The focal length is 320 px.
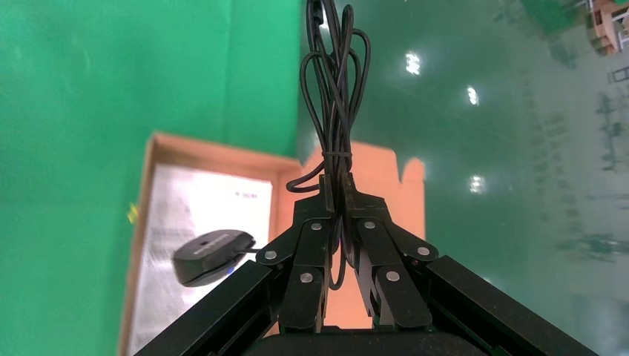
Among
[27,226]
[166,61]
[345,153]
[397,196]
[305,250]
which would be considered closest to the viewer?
[305,250]

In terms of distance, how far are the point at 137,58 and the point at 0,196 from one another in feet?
0.636

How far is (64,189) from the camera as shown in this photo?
31.3 centimetres

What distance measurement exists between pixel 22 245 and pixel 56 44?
0.660 ft

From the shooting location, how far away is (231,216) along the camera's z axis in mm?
409

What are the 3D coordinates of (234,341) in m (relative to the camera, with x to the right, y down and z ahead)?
(-0.021, 0.041, 0.082)

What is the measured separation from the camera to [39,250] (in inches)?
11.62

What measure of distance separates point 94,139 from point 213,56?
0.183 meters

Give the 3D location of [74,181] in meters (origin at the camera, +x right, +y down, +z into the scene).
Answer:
(-0.241, 0.000, 0.319)

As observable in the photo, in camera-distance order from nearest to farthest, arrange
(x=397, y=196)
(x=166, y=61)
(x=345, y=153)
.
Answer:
(x=345, y=153) → (x=166, y=61) → (x=397, y=196)

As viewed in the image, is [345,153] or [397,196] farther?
[397,196]

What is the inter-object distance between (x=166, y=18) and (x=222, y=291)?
426mm

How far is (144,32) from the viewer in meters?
0.383

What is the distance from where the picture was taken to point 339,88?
14.4 cm

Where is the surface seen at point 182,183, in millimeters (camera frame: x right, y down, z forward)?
(-158, 2, 378)

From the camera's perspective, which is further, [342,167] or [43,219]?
[43,219]

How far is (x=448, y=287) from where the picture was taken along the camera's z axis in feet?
0.288

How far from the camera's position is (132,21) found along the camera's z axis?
1.236 ft

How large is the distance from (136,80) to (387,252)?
0.381 meters

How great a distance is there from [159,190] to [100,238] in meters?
0.074

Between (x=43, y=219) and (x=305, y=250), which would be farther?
(x=43, y=219)

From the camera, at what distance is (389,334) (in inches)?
2.67

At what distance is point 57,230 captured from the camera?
30.5 cm
